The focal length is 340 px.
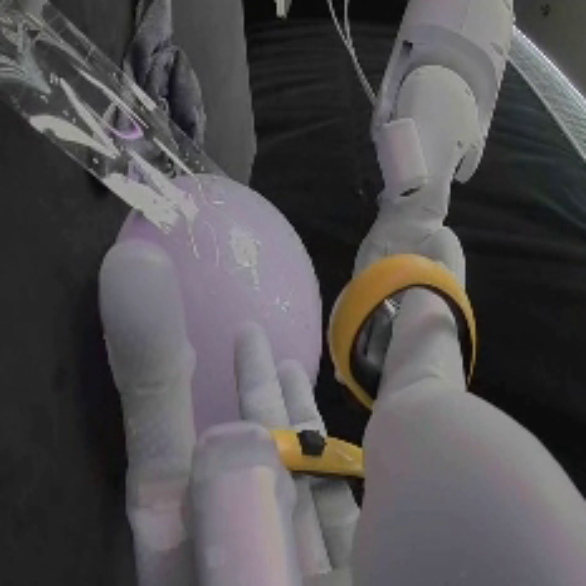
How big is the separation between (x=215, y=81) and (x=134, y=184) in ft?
1.33

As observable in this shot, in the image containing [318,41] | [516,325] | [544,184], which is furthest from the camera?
[318,41]

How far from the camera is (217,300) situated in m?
0.18

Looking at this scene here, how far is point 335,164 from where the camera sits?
129.3 cm

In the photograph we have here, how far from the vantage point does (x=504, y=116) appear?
61.54 inches

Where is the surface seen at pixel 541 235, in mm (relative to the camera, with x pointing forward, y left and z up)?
(1082, -933, 235)

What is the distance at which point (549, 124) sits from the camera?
5.122 feet

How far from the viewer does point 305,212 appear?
1151 mm

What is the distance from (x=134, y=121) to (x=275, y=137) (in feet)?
4.36

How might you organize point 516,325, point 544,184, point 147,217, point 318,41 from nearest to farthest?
point 147,217, point 516,325, point 544,184, point 318,41

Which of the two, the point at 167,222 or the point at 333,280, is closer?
the point at 167,222

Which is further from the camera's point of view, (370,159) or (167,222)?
(370,159)

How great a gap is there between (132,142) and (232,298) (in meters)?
0.09

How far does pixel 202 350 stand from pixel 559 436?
973 millimetres

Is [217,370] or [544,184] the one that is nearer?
[217,370]

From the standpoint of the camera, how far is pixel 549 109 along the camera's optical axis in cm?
164.8

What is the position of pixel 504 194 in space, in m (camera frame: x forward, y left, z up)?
(1.202, -0.824, 0.367)

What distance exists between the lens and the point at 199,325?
0.18 meters

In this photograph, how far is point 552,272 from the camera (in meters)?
0.98

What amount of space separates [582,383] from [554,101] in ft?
5.31

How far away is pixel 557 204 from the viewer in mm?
1175

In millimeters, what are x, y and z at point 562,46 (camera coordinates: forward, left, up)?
(1516, -1481, 1371)

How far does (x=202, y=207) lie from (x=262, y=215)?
0.137ft
